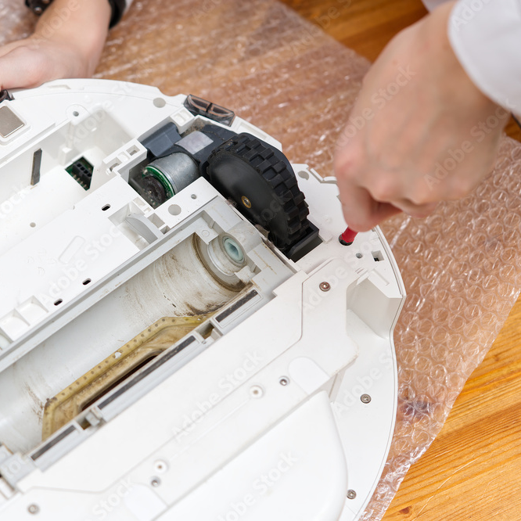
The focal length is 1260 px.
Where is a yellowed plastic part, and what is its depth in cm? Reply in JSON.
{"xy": [115, 369], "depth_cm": 74.9}
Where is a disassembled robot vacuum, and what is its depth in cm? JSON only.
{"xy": [95, 319], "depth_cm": 76.5}
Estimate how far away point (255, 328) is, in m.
0.73
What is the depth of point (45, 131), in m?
0.78
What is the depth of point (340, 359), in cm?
73.0
